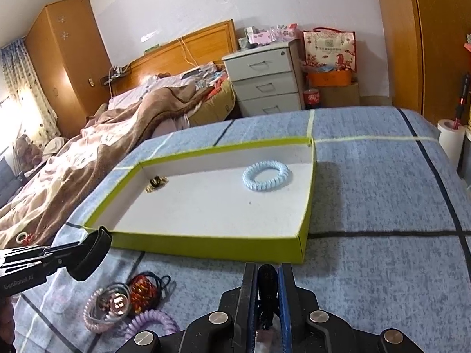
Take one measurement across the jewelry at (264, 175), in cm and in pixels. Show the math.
Actual size ≈ 5.4 cm
Edges: (242, 179), (289, 171)
Apparent size = √((289 - 242)² + (179 - 171)²) = 48 px
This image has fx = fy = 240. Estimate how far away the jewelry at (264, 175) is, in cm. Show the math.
Distance from the camera = focal length · actual size / apparent size = 240 · 5.4 / 48 = 27.0 cm
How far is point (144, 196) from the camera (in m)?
0.32
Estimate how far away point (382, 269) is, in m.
0.16
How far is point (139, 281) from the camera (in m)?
0.20
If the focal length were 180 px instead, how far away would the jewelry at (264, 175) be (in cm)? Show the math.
Distance from the camera = focal length · actual size / apparent size = 180 · 5.4 / 48 = 20.3 cm
